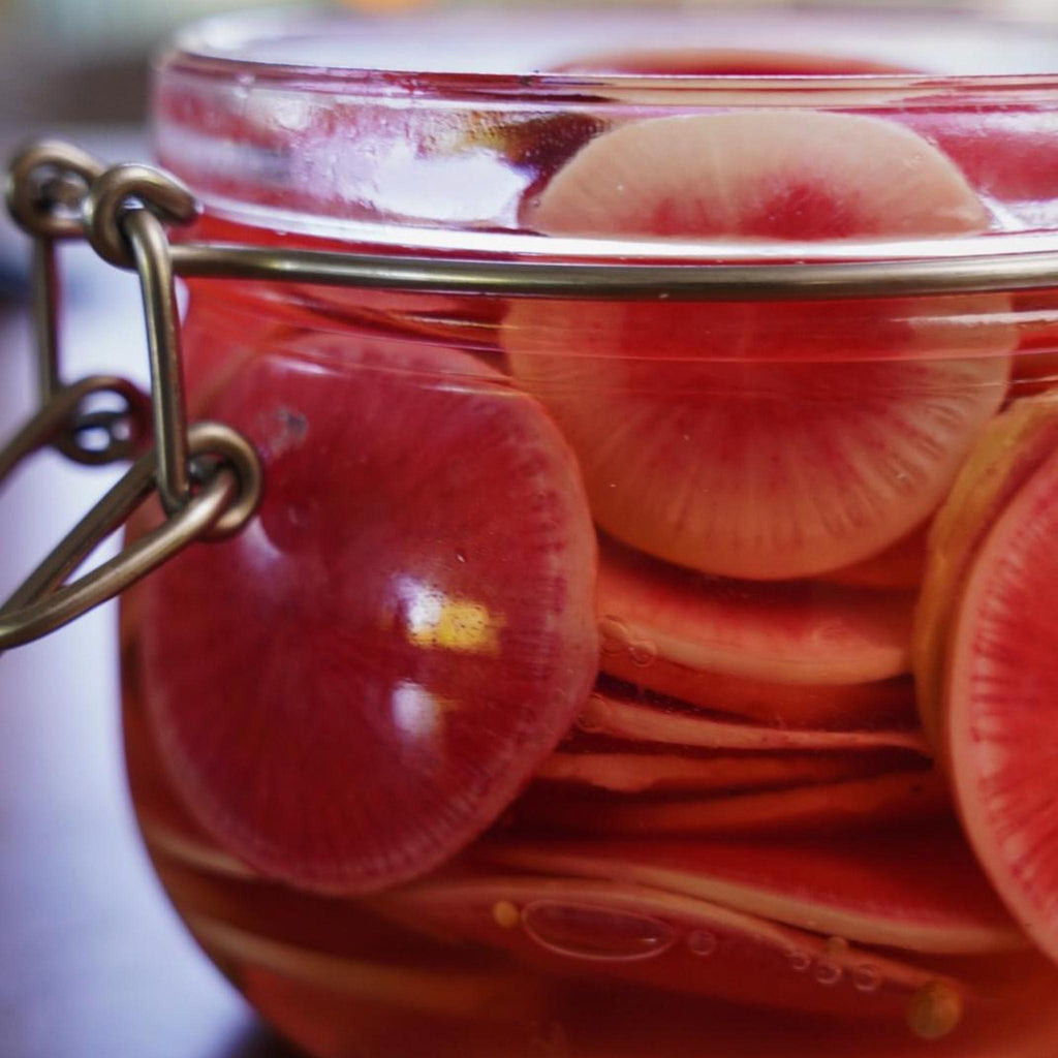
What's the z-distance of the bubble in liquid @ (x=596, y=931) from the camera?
~8.2 in.

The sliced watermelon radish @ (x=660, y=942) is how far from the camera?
~8.1 in.

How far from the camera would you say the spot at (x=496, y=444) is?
~8.1 in.

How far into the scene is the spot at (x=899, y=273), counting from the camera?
~7.7 in.

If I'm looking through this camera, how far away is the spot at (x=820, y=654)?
~7.9 in.

